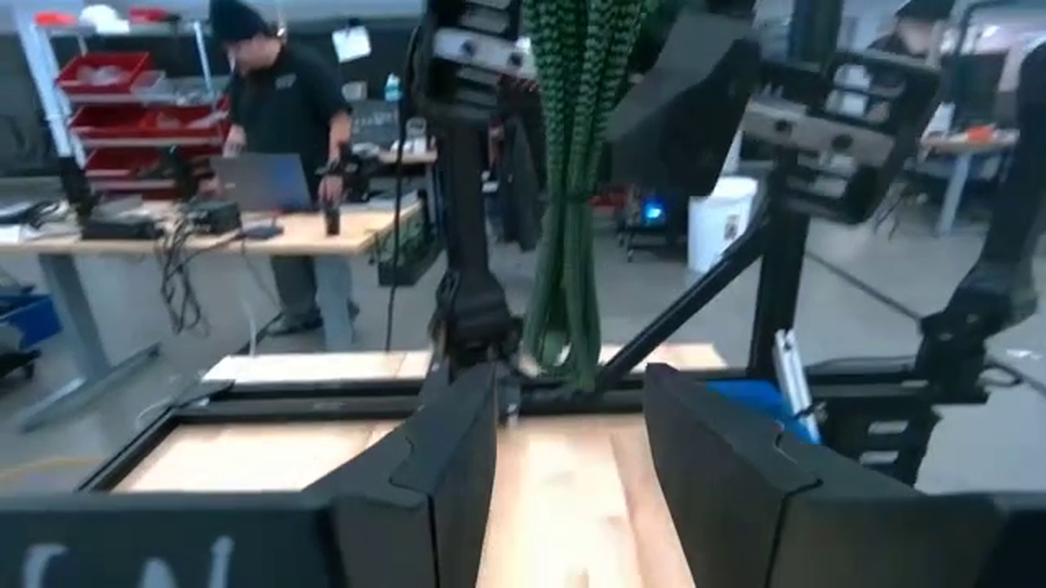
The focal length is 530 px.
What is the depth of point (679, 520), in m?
0.09
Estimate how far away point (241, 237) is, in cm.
177.0
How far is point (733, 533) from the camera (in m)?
0.07
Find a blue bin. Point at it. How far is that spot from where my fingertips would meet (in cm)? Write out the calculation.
Where the fingertips would meet: at (576, 391), depth ≈ 11.0 cm
Blue bin: at (35, 317), depth ≈ 267.1 cm
Forward = object depth - fingertip depth = 267.1 - 11.0 = 256.1 cm
Right of the fingertips ≈ -252.2 cm
Down from the fingertips ≈ 7.9 cm
Straight-line distance = √(forward² + right² + down²) = √(256.1² + (-252.2)² + 7.9²) = 359.5 cm
